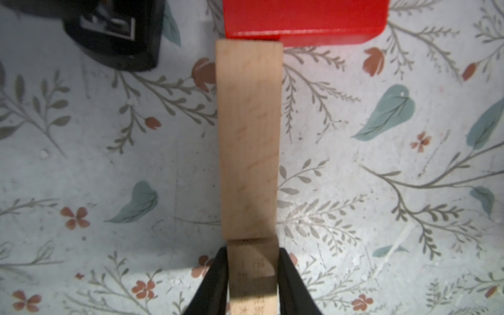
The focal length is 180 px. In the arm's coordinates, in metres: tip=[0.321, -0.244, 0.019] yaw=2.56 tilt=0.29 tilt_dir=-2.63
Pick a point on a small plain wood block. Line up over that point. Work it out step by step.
Small plain wood block: pixel (249, 61)
Where the gripper would land: (251, 257)
Offset right in the image ≈ -0.003 m
Offset up in the image ≈ 0.088 m
Image right, in the arm's axes = (cos(yaw), sin(yaw)) = (cos(2.56), sin(2.56)) = (-0.836, 0.549)
Image up, in the arm's axes = (-sin(yaw), cos(yaw)) = (-0.549, -0.836)
Move = offset right · image right + offset up · image up = -0.003 · (-0.836, 0.549) + 0.088 · (-0.549, -0.836) = (-0.046, -0.075) m
Target = tip + move = (0.321, -0.244) + (-0.046, -0.075) = (0.275, -0.319) m
Length of the move = √((-0.046)² + (-0.075)²) = 0.088 m
Lined up before moving (within 0.02 m)? 0.088 ≥ 0.02, so no
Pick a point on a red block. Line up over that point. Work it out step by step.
Red block: pixel (296, 22)
Where the gripper would land: (251, 257)
Offset right in the image ≈ 0.013 m
Offset up in the image ≈ 0.100 m
Image right, in the arm's axes = (cos(yaw), sin(yaw)) = (cos(2.56), sin(2.56)) = (-0.836, 0.549)
Image up, in the arm's axes = (-sin(yaw), cos(yaw)) = (-0.549, -0.836)
Move = offset right · image right + offset up · image up = 0.013 · (-0.836, 0.549) + 0.100 · (-0.549, -0.836) = (-0.066, -0.076) m
Target = tip + move = (0.321, -0.244) + (-0.066, -0.076) = (0.255, -0.320) m
Length of the move = √((-0.066)² + (-0.076)²) = 0.101 m
Lined up before moving (within 0.02 m)? 0.101 ≥ 0.02, so no
